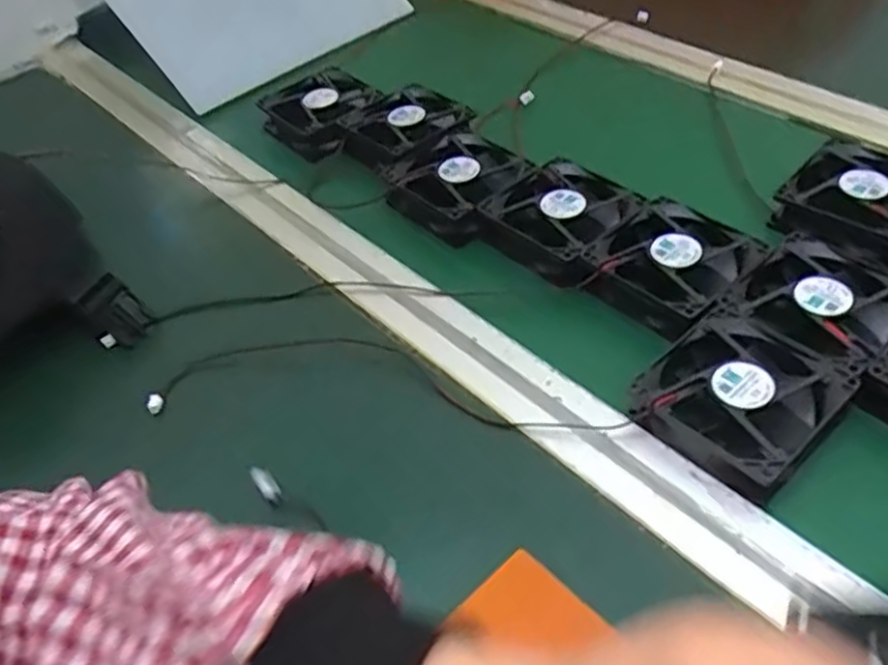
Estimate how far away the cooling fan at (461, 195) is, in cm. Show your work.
Endpoints: (490, 141), (421, 226)
Physical span ~ 7.7 cm
Span in the image = sqrt((490 - 421)**2 + (226 - 141)**2) = 109 px
Focal length ~ 750 px
Depth = focal length * physical span / span in the image = 750 * 7.7 / 109 = 53.0 cm
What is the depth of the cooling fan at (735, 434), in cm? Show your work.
Endpoints: (672, 346), (816, 445)
Physical span ~ 8.8 cm
Span in the image = sqrt((816 - 672)**2 + (445 - 346)**2) = 175 px
Depth = focal length * physical span / span in the image = 750 * 8.8 / 175 = 37.7 cm
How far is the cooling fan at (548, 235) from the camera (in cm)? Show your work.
Endpoints: (486, 205), (591, 269)
Physical span ~ 7.9 cm
Span in the image = sqrt((591 - 486)**2 + (269 - 205)**2) = 123 px
Depth = focal length * physical span / span in the image = 750 * 7.9 / 123 = 48.2 cm
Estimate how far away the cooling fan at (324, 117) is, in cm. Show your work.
Endpoints: (343, 70), (284, 144)
Physical span ~ 7.7 cm
Span in the image = sqrt((343 - 284)**2 + (144 - 70)**2) = 95 px
Depth = focal length * physical span / span in the image = 750 * 7.7 / 95 = 60.8 cm
